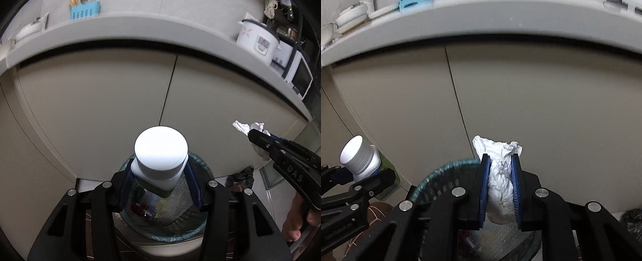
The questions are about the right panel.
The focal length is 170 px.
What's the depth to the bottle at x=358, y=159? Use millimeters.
128 millimeters
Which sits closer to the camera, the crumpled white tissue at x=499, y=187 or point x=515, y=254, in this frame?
the crumpled white tissue at x=499, y=187
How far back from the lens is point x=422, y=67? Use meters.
0.245 meters
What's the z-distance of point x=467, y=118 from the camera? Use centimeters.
30.6 centimeters
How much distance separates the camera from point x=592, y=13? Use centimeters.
11.0 centimeters
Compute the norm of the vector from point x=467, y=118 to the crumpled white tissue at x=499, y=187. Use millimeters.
208 millimeters
